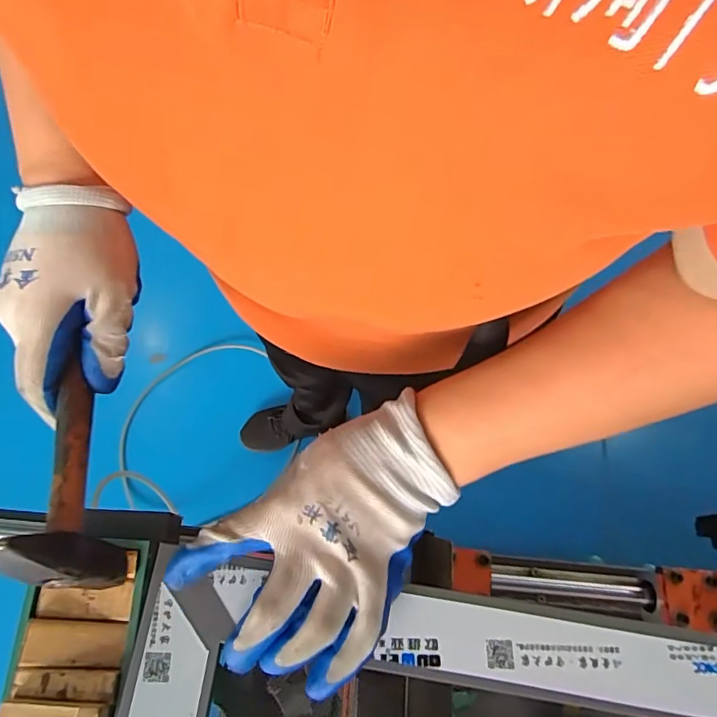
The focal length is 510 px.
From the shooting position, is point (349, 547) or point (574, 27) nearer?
point (574, 27)

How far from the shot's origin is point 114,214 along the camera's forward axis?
0.291 m

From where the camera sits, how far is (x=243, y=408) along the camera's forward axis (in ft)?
4.127

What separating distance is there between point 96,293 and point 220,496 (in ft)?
3.209

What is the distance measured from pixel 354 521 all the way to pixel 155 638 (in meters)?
0.140

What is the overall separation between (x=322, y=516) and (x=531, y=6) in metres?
0.241

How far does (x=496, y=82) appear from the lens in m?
0.146

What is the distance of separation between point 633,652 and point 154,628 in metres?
0.286

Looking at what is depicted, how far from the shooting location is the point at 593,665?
0.307 metres

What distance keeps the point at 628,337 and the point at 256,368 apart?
1.084 meters

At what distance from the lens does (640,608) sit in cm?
48.6

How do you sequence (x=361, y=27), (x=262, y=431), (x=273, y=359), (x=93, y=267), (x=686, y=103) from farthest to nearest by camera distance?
(x=262, y=431), (x=273, y=359), (x=93, y=267), (x=361, y=27), (x=686, y=103)

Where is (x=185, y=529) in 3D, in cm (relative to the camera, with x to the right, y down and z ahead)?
(-16.5, 16.2, 46.2)

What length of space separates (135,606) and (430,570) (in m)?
0.223

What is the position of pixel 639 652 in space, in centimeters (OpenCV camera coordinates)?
(16.5, 17.5, 31.4)

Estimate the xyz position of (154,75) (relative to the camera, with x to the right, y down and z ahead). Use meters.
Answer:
(-0.076, -0.104, 0.186)

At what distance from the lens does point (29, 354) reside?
10.30 inches

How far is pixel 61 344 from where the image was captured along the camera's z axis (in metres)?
0.272

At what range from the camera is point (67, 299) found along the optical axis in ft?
0.882

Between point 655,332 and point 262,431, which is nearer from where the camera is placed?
point 655,332

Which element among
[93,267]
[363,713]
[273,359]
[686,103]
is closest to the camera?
[686,103]

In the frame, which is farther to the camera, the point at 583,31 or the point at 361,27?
the point at 361,27

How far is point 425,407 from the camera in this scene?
1.001 feet
